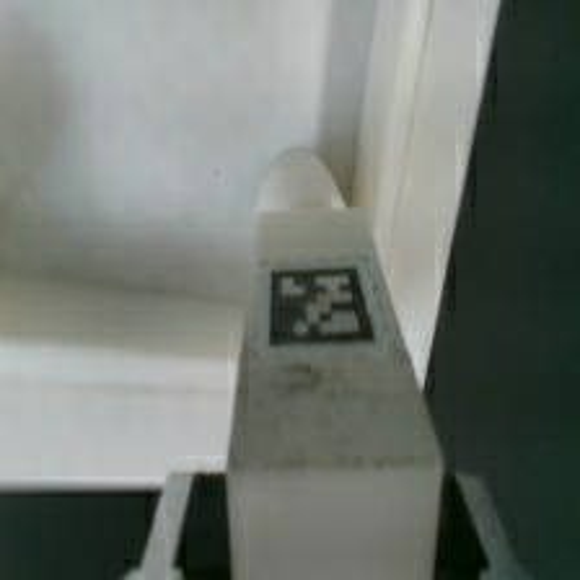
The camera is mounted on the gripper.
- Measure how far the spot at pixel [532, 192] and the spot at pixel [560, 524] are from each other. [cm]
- Roughly 11.7 cm.
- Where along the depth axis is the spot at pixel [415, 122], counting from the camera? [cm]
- Close to 12.4 cm.
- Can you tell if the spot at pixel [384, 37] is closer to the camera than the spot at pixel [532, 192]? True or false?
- True
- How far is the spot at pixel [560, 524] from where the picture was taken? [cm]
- Roughly 22.1 cm.
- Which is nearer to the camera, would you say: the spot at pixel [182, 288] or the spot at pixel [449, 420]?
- Should be the spot at pixel [182, 288].
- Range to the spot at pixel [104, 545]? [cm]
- Roughly 16.9 cm.
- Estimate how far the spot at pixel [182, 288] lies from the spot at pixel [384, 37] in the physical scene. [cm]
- About 8.5 cm.
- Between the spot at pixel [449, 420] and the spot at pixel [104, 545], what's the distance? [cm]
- Close to 15.3 cm.
